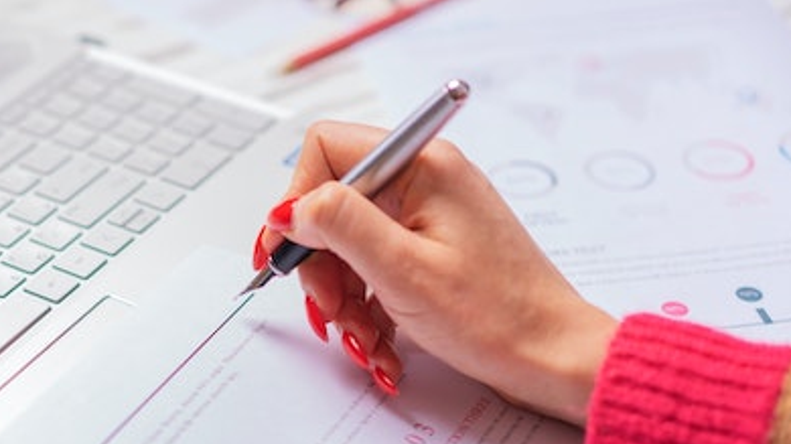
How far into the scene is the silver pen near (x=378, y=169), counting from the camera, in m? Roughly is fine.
I'd say 0.78 metres.

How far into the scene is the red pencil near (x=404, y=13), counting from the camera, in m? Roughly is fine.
I'd say 1.05 metres.

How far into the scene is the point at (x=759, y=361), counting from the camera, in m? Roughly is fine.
I'd say 0.74 metres.

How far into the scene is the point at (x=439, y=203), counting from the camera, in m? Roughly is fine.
I'd say 0.79 metres.

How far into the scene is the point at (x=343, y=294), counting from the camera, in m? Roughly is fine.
I'd say 0.80 metres.

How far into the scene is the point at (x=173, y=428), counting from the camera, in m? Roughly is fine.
I'd say 0.77 metres.

